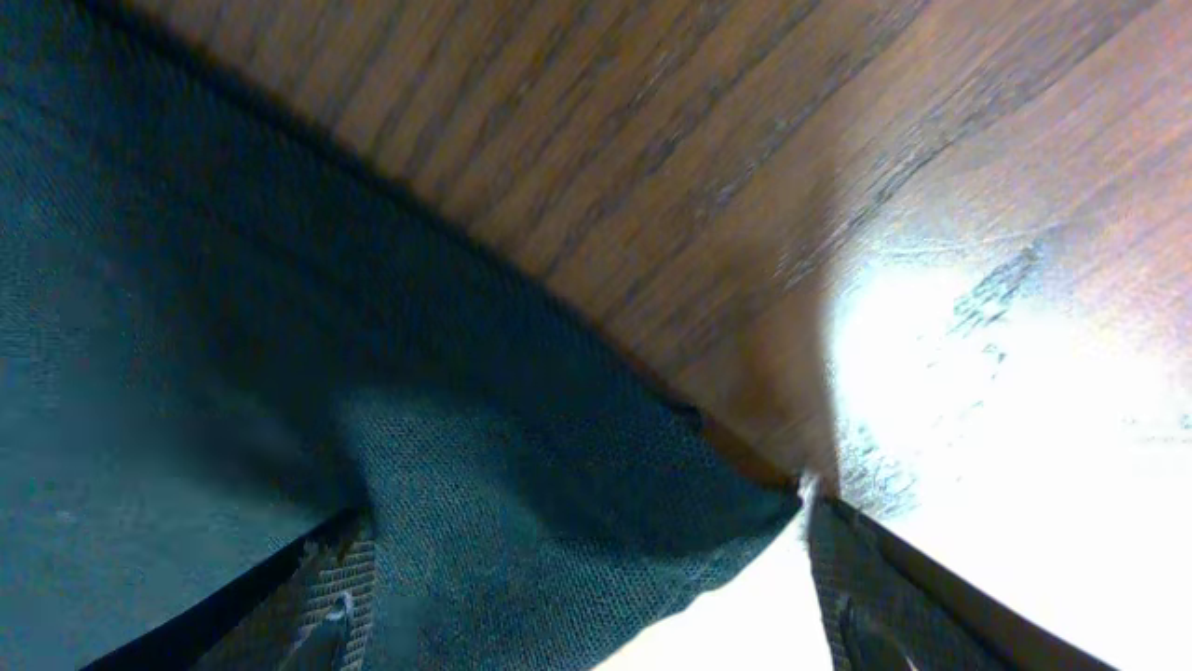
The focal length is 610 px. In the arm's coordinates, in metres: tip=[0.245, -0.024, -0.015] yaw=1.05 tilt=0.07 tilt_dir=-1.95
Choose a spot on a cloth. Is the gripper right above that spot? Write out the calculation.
Cloth: pixel (557, 504)
Going straight down, the gripper lands at: (590, 547)
Error right in the image ≈ -0.005 m
Error up in the image ≈ 0.009 m
Image right, in the arm's axes = (cos(yaw), sin(yaw)) = (cos(1.05), sin(1.05)) = (0.498, 0.867)
Image up, in the arm's axes = (-sin(yaw), cos(yaw)) = (-0.867, 0.498)
Move = error right × image right + error up × image up = -0.005 × (0.498, 0.867) + 0.009 × (-0.867, 0.498) = (-0.010, 0.000) m
New position = tip + move = (0.245, -0.024) + (-0.010, 0.000) = (0.235, -0.024) m
Length of the move = √((-0.010)² + 0.000²) = 0.010 m
Lined up (within 0.02 m)? 0.010 < 0.02, so yes
